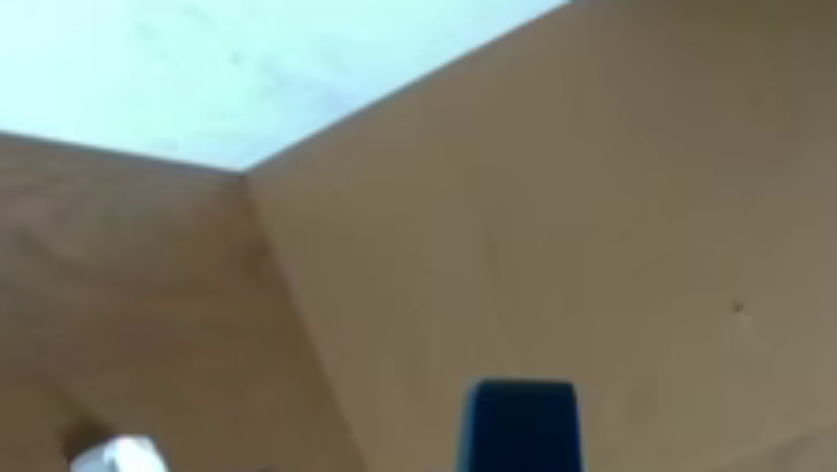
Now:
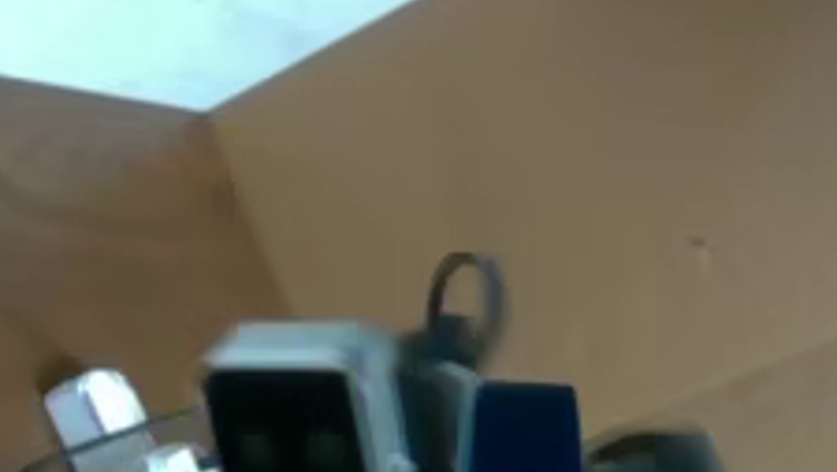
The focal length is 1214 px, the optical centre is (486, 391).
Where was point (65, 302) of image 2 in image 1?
[95, 367]
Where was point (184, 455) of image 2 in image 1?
out of view
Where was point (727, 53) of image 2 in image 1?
[768, 116]
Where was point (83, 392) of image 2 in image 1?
[110, 459]
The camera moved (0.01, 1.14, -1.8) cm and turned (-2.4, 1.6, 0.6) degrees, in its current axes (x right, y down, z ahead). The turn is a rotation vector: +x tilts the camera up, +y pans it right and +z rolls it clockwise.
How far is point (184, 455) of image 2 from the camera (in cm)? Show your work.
Match in image 1: out of view, so can't triangulate
Depth ≈ 69.1 cm
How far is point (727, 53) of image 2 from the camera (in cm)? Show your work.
Match in image 1: (768, 116)
Lens distortion: small
With the camera's turn undone = (768, 116) rotated by (2.4, -1.6, -0.6) degrees = (732, 61)
Disparity in y = 61 − 53 = 8 px, too small to triangulate
Depth ≈ 97.9 cm
